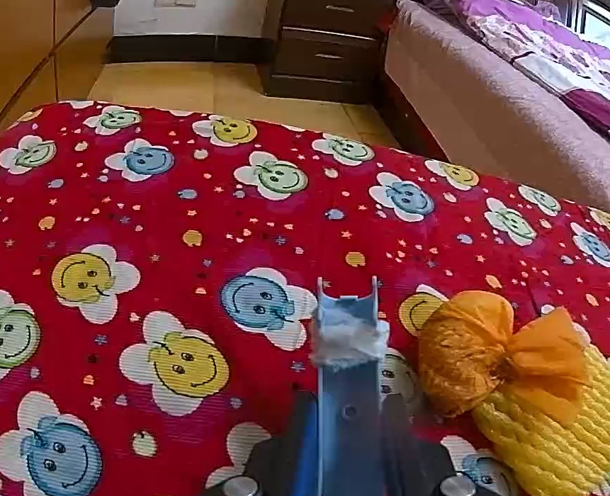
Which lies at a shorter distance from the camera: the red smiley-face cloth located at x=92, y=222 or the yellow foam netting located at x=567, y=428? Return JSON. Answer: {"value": "yellow foam netting"}
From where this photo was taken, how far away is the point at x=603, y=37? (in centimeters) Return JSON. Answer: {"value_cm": 183.5}
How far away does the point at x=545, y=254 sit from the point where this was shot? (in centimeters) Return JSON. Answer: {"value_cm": 23.4}
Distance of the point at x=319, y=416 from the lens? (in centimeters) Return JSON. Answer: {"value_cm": 10.3}
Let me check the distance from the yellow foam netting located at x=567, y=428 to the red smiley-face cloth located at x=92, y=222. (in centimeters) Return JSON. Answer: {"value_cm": 22.1}
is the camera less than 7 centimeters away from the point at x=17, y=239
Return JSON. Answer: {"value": false}
